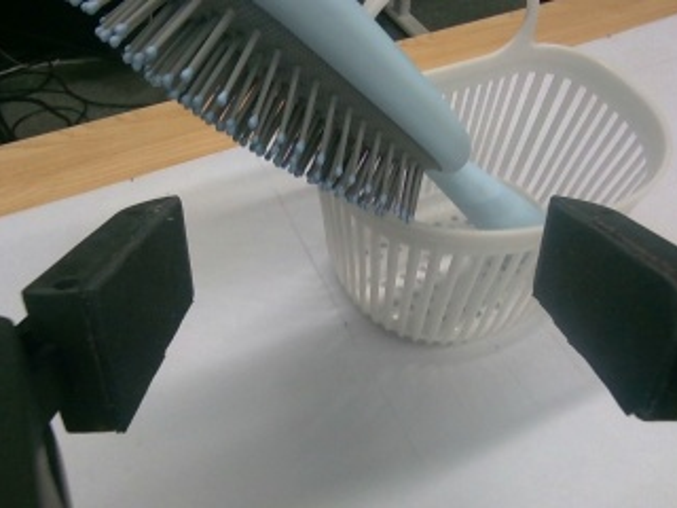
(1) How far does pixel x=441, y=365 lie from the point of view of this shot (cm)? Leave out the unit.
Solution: 21.9
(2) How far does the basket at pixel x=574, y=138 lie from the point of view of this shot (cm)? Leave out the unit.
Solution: 22.2
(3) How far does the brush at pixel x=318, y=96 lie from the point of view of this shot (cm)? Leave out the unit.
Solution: 10.8
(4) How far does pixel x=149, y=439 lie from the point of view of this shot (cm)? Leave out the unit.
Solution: 19.9
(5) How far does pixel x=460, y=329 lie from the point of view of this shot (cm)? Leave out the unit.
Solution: 20.9
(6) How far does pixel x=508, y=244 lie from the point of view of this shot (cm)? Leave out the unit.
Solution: 14.9
